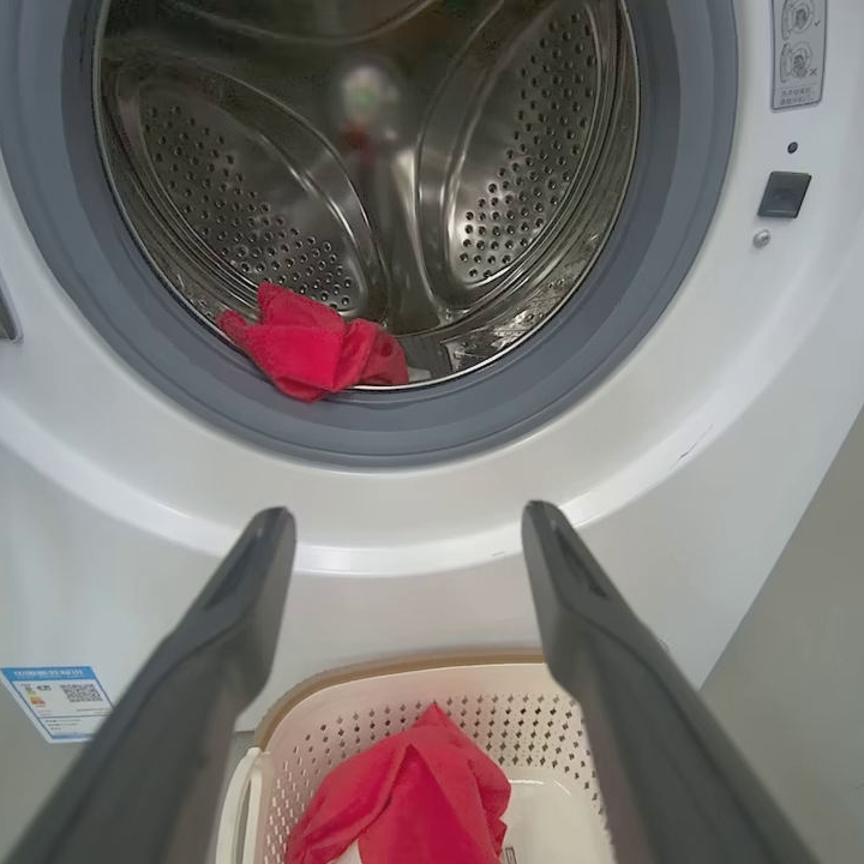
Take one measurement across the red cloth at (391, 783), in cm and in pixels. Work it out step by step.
Actual size ≈ 15.2 cm
Edges: (322, 783), (508, 783)
Apparent size = 508 - 322 = 186 px
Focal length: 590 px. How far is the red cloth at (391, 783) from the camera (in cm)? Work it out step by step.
Depth = focal length * actual size / apparent size = 590 * 15.2 / 186 = 48.2 cm
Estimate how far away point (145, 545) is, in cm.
35.2
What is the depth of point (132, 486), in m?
0.345
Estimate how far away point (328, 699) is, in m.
0.434
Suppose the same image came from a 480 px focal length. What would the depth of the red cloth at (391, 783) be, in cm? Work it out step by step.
Depth = focal length * actual size / apparent size = 480 * 15.2 / 186 = 39.2 cm
